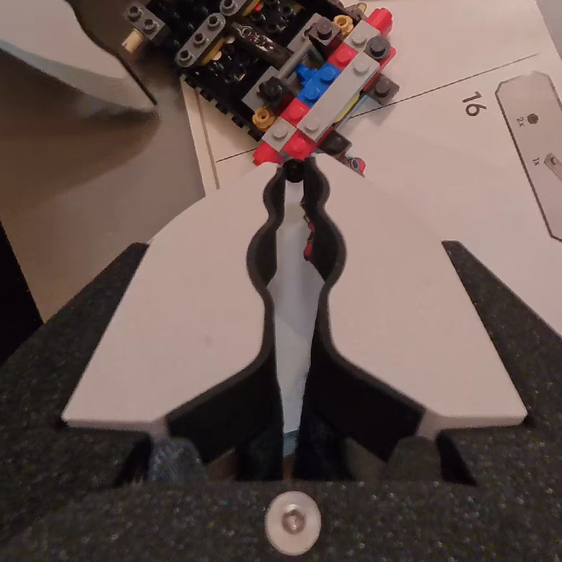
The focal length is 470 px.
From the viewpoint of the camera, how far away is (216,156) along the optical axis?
167 mm

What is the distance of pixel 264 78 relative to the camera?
0.507 feet

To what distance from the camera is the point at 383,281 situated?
0.09 m

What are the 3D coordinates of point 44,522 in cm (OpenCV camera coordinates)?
(-2.5, 2.5, 5.6)

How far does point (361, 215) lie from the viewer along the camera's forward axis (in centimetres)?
10.1

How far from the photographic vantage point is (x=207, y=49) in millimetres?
158

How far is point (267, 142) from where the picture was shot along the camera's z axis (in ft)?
0.49

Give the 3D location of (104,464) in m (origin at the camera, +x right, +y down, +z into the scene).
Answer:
(-0.022, 0.022, 0.065)

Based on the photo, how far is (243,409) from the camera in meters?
0.08

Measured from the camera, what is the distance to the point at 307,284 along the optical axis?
0.16 m

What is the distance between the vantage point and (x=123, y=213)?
0.18m
